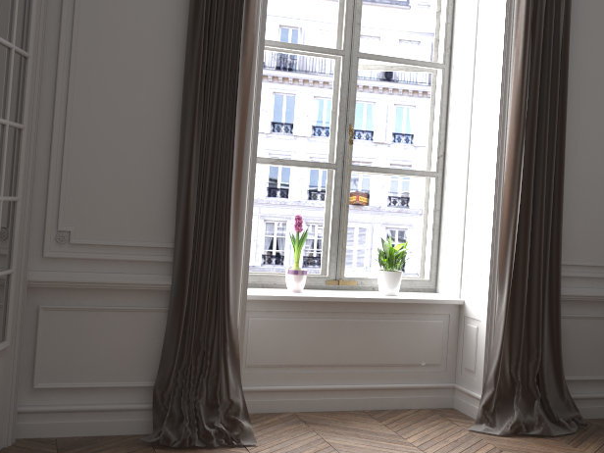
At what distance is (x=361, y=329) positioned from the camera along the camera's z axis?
210 inches

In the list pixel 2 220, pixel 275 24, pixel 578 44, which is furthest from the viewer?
pixel 275 24

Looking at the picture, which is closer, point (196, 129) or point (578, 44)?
point (196, 129)

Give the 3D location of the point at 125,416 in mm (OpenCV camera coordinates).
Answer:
(-895, 962, 4561)

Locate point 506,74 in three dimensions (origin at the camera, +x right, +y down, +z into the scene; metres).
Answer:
(1.24, -0.92, 5.13)

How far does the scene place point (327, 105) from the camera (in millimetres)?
8522

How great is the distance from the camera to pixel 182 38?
4.58 m

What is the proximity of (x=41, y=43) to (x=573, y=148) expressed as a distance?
3165 millimetres

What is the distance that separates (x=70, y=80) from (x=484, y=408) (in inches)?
115

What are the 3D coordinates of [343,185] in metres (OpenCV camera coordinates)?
(0.27, -0.26, 5.58)

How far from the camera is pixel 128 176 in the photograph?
453 centimetres

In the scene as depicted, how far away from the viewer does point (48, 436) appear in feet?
14.6

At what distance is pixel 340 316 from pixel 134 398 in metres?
1.33

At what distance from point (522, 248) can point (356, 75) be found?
1.54 m

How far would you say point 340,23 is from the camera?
5.67 metres

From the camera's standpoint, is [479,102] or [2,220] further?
[479,102]

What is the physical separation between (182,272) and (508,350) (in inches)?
78.1

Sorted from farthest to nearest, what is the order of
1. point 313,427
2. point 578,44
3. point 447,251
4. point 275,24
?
point 275,24 → point 447,251 → point 578,44 → point 313,427

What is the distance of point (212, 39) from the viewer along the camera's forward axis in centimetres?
453

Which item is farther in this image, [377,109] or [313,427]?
[377,109]

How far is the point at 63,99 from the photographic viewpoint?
442 cm

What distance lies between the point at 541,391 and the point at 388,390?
0.93 m

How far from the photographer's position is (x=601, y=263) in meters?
5.41
